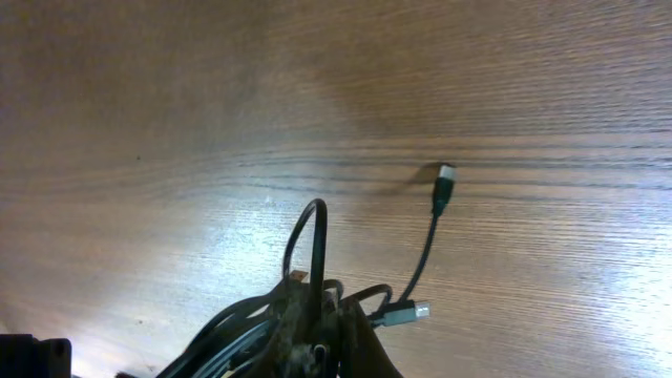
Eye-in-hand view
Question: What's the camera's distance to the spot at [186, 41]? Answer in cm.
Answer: Its depth is about 23.1 cm.

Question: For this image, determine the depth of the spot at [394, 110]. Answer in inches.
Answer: It's 7.7 in away.

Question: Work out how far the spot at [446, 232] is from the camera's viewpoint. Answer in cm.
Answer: I'd estimate 21.4 cm.

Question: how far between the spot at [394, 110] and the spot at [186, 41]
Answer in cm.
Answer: I'd say 15.0 cm.

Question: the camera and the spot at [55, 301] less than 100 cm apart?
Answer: yes

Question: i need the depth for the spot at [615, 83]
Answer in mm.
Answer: I'd say 150 mm.

